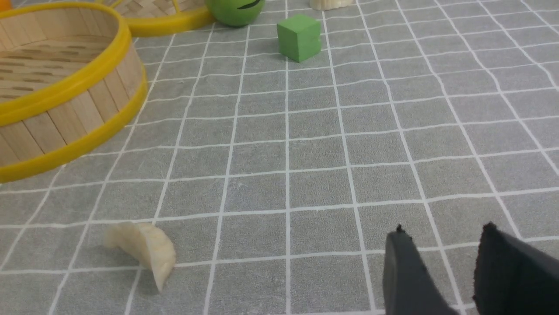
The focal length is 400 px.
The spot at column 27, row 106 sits 305 mm from the camera.
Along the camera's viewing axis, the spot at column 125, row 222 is 265 mm out.
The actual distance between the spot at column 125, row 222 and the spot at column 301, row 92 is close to 207 mm.
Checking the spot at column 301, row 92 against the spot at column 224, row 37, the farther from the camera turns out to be the spot at column 224, row 37.
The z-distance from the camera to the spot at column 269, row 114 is 371 mm.
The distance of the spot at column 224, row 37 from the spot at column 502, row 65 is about 313 mm.
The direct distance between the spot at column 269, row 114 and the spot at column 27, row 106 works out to 194 mm.
